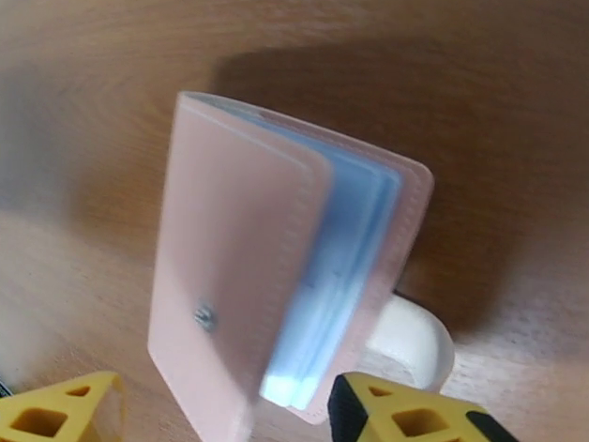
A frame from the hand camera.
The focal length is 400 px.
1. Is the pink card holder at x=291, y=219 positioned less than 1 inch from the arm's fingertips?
No
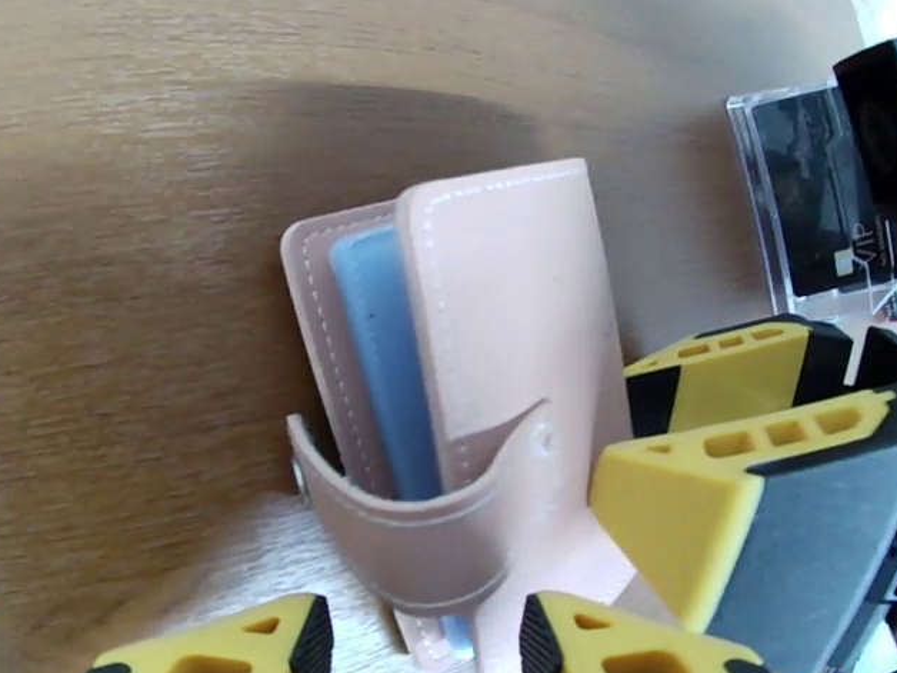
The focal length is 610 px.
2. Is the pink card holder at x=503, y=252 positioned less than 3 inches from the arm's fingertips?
Yes
